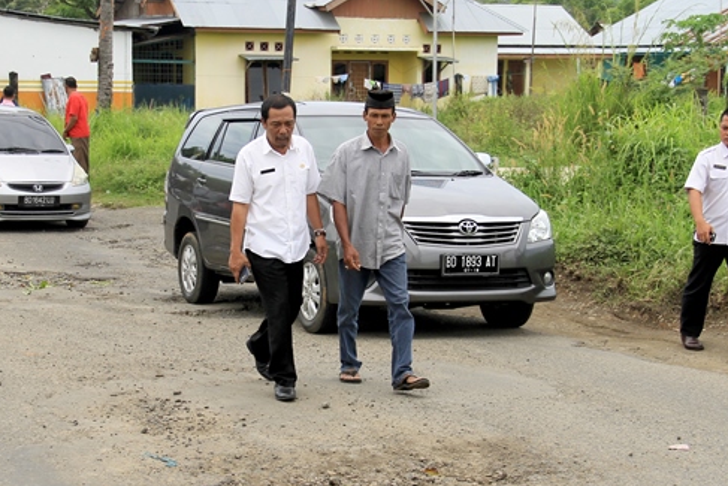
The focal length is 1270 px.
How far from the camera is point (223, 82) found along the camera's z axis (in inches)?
1725

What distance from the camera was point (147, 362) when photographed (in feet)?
28.8

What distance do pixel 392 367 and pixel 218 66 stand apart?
3645 centimetres

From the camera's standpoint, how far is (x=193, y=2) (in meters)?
42.9

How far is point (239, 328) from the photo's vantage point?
1043 centimetres

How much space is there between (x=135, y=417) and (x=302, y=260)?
4.56 feet

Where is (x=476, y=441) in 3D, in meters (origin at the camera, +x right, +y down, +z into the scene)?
(0.60, 1.06, 6.76)

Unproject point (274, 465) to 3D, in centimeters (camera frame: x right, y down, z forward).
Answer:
(-44, 109, 623)

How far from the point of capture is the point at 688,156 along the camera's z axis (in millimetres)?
13615

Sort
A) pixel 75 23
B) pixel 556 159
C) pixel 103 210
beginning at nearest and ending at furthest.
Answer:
pixel 556 159, pixel 103 210, pixel 75 23

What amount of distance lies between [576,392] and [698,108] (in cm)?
806

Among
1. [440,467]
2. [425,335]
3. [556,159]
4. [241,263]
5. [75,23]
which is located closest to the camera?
[440,467]

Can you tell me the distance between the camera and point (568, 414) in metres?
7.50

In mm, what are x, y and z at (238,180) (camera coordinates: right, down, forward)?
(-752, -376, 7610)

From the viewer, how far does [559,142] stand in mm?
14970

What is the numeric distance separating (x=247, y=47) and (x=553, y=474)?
38758 millimetres

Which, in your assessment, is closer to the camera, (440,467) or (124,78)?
(440,467)

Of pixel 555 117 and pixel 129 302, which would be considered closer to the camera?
pixel 129 302

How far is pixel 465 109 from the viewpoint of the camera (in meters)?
23.6

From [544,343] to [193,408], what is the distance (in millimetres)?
3661

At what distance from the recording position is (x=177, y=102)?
4350 centimetres

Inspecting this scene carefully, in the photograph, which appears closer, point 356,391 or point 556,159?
point 356,391

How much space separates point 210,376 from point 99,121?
2002 centimetres
